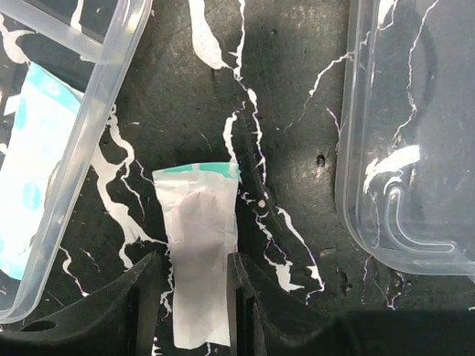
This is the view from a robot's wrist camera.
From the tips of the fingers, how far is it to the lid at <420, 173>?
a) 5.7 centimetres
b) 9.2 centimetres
b
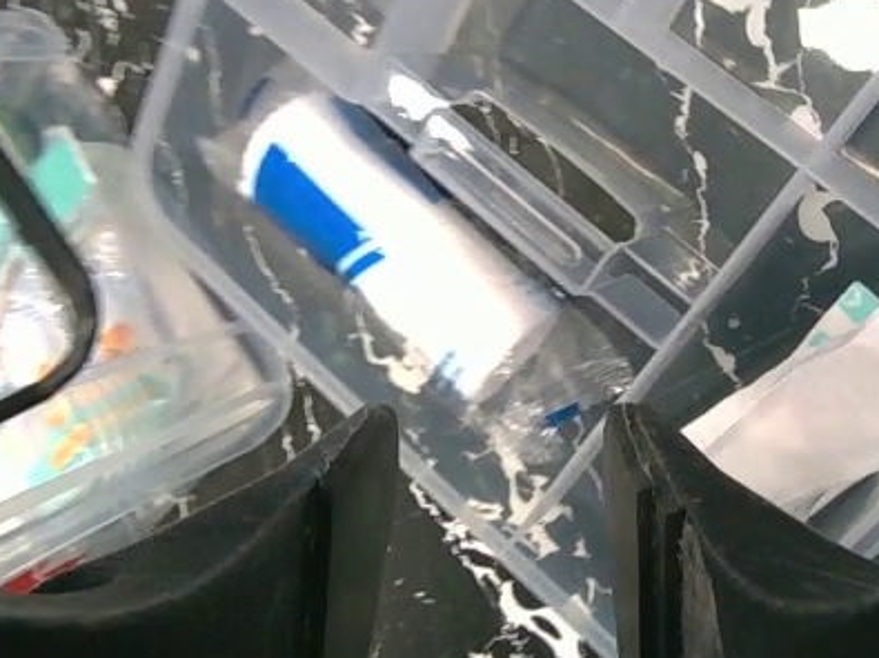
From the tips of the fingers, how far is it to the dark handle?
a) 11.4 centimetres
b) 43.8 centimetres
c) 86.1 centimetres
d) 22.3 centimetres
a
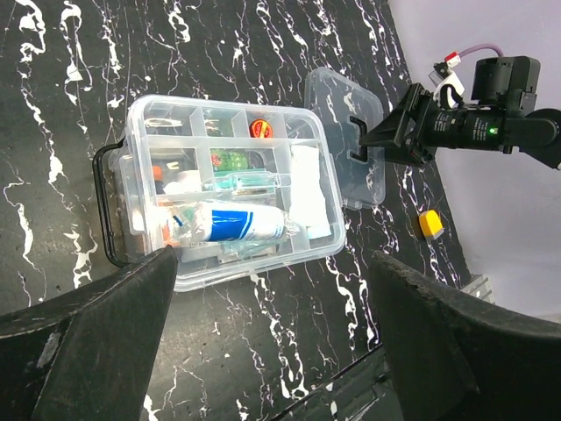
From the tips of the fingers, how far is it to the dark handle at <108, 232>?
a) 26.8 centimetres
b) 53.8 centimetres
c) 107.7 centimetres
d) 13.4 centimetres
a
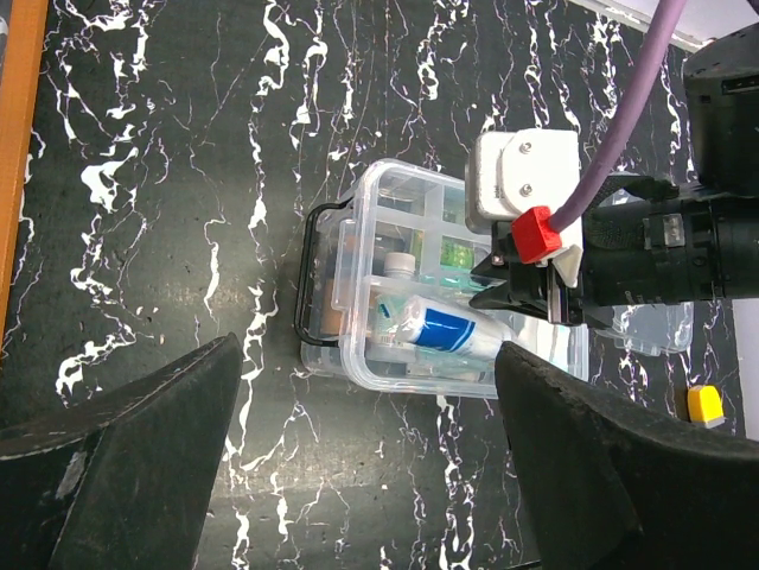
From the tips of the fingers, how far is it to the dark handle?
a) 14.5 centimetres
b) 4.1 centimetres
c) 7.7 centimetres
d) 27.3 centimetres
d
